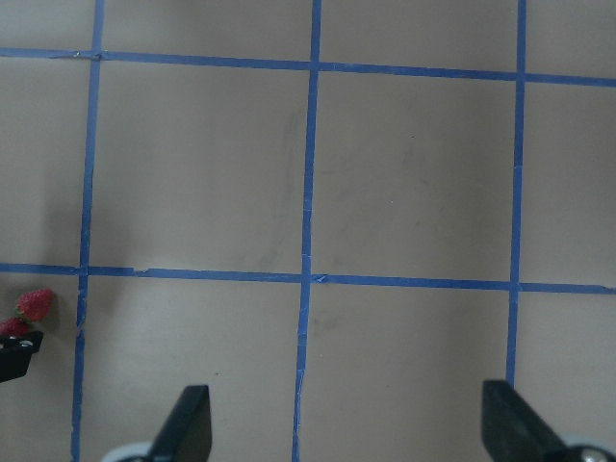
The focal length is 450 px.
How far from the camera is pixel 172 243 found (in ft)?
1.615

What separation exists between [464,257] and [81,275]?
16.71 inches

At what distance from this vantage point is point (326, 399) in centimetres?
49.7

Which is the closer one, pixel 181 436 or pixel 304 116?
pixel 181 436

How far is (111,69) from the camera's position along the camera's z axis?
0.491 meters

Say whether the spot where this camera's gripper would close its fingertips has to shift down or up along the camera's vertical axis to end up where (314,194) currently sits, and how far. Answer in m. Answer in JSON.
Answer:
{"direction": "up", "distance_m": 0.099}

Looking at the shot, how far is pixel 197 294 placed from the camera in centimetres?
49.3

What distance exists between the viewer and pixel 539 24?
0.507 meters

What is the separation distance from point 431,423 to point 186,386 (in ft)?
0.907

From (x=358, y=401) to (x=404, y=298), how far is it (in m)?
0.126

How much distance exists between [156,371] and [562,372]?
45.6 cm

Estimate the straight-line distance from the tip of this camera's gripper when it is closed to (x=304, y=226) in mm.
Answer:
343

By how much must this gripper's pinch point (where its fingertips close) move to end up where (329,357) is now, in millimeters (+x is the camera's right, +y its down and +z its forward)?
(10, 82, 337)

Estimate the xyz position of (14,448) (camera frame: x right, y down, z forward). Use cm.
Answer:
(-32.3, 23.6, 48.6)

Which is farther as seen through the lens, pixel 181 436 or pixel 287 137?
pixel 287 137

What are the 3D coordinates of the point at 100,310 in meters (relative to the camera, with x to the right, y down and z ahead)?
(-0.229, 0.086, 0.489)

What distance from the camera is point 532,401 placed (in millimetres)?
505

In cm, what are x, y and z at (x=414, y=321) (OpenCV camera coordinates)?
(11.7, 10.1, 50.1)

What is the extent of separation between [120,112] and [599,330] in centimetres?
59.1

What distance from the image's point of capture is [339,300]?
0.498m

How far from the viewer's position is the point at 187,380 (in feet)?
1.616

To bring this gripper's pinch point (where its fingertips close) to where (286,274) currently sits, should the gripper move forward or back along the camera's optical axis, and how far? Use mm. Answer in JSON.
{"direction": "forward", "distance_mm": 336}

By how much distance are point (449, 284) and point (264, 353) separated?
0.723 ft

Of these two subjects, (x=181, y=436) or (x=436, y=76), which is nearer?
(x=181, y=436)

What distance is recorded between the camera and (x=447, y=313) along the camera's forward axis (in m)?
0.502
